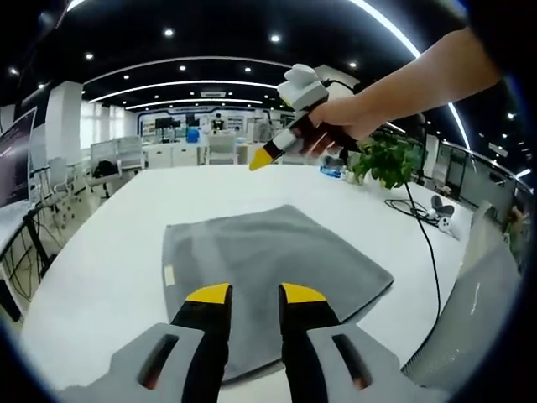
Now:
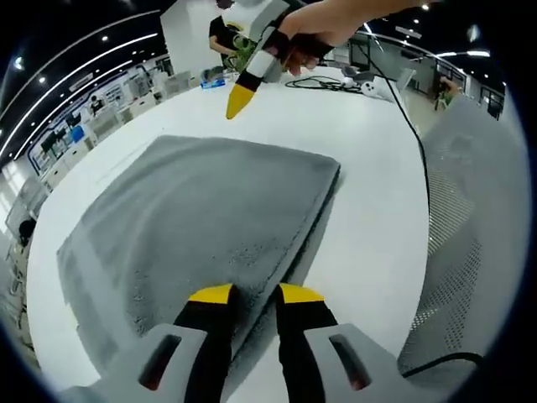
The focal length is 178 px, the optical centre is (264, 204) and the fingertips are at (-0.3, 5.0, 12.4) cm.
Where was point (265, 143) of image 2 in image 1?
[356, 249]
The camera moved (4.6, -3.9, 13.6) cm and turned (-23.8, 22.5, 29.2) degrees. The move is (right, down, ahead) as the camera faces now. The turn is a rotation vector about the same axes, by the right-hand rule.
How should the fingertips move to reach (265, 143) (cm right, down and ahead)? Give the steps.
Same point in image 1: (356, 249)
Lens distortion: too large to triangulate
Depth ~ 26.2 cm
Right of the camera ~ 0.2 cm
Down from the camera ~ -9.3 cm
Offset = (right, down, depth) - fingertips = (0.2, -9.3, 26.2) - (-0.3, 5.0, 12.4) = (0.5, -14.3, 13.8) cm
Would the fingertips close on that exact spot? no
